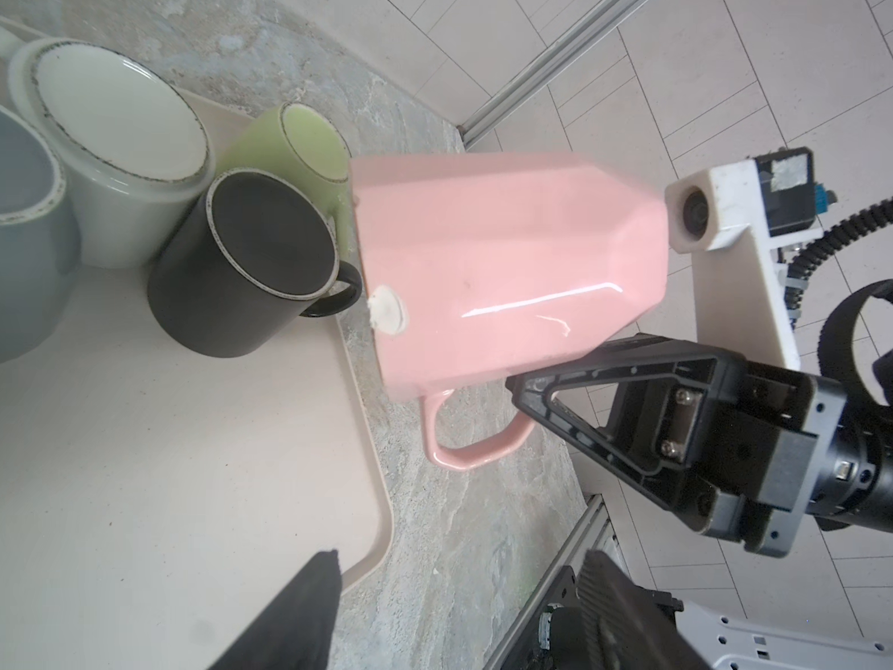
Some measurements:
The answer for where the grey mug at pixel (7, 234) is vertically in the image relative to the cream mug at pixel (124, 132) is down.
As seen in the photo, from the gripper the grey mug at pixel (7, 234) is off to the left.
the grey mug at pixel (7, 234) is the destination; in depth from the camera, the black mug at pixel (249, 265) goes closer
